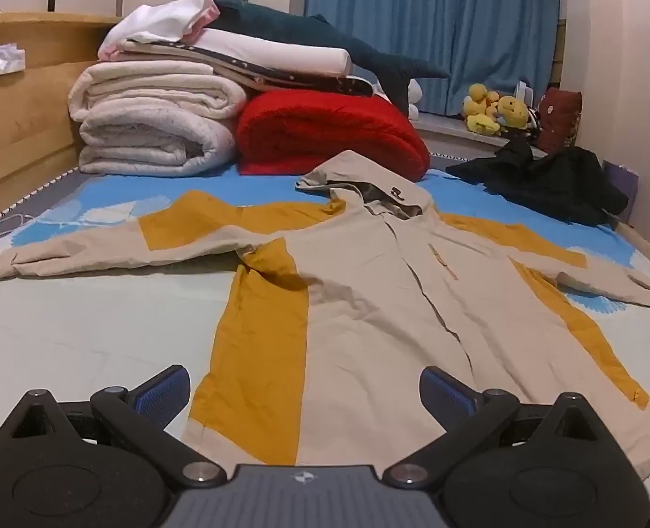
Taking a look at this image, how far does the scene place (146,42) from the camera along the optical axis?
85.0 cm

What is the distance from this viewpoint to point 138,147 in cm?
96.5

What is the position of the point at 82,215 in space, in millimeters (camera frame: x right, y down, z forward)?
(-594, -129, 714)

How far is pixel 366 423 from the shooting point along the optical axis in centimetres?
32.0

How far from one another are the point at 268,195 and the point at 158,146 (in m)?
0.42

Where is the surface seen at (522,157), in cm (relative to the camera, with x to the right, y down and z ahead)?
(76.6, -42.0, 116.6)

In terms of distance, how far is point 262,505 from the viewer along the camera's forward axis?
0.05 meters

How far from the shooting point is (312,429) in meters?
0.32

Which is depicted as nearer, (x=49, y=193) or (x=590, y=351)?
(x=590, y=351)

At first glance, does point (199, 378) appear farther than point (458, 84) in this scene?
No

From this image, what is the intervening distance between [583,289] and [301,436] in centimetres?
63.9

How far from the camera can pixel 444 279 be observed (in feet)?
1.89

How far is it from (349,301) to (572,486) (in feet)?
1.44

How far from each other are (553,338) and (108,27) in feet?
5.70

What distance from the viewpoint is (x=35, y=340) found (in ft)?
1.19

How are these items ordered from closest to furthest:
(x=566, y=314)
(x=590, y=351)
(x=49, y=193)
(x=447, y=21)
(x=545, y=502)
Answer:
(x=545, y=502) → (x=590, y=351) → (x=566, y=314) → (x=49, y=193) → (x=447, y=21)

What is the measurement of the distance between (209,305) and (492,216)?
80.1 centimetres

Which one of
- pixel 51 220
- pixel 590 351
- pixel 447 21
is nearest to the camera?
pixel 590 351

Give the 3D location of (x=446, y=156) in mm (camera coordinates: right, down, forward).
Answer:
(562, -497, 1505)

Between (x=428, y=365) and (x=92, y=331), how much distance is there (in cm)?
44.4

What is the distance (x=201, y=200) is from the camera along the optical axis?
0.66 metres

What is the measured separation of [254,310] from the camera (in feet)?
1.53

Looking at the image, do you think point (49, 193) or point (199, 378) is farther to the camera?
point (49, 193)
